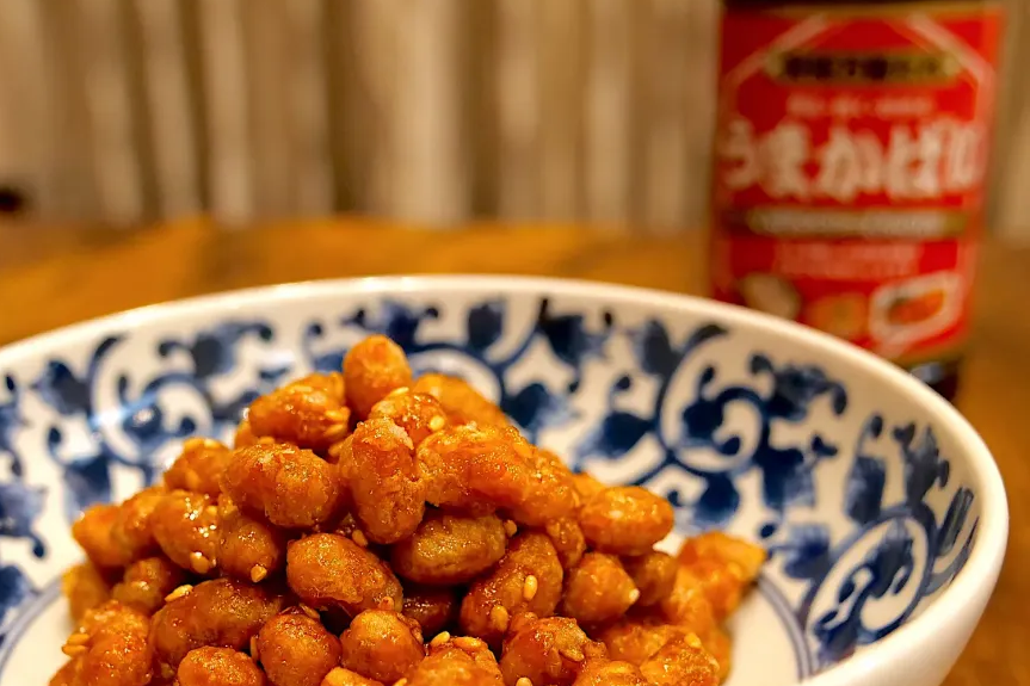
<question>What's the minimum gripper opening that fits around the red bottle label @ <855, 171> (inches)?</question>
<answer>2.6 in</answer>
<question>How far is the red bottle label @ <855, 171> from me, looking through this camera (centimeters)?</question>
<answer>35.1 cm</answer>
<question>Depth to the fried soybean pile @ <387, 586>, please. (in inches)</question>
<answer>10.0 in</answer>
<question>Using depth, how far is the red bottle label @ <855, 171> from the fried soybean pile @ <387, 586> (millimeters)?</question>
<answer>149 mm</answer>
